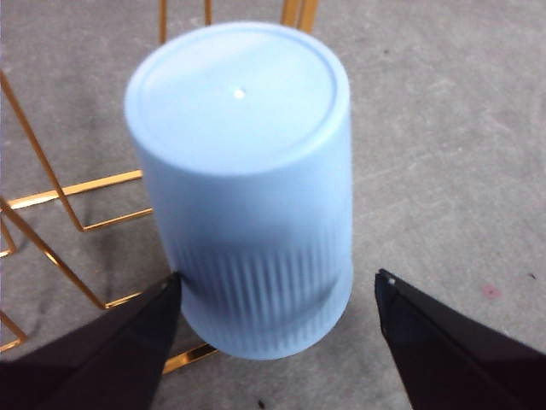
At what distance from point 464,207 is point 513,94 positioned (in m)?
0.186

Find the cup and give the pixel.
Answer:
[248,171]

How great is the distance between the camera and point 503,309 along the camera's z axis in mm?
243

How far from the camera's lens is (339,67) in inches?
4.25

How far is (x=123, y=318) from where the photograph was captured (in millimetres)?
97

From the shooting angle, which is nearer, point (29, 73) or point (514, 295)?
point (514, 295)

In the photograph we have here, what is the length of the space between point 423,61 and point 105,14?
32.2cm

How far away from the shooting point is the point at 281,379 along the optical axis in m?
0.199

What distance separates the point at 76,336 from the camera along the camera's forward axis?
8.9 cm

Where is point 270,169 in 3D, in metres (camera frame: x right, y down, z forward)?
(-0.002, -0.008, 0.086)

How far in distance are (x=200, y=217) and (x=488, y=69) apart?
0.435m

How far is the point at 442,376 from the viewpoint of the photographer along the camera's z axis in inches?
3.62

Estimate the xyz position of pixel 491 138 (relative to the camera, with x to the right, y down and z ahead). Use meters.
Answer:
(0.190, -0.060, 0.348)

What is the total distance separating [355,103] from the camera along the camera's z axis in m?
0.349

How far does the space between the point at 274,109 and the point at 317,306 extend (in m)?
0.069

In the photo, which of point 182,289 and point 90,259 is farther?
point 90,259

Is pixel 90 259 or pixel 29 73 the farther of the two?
pixel 29 73

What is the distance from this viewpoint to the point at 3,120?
276 mm
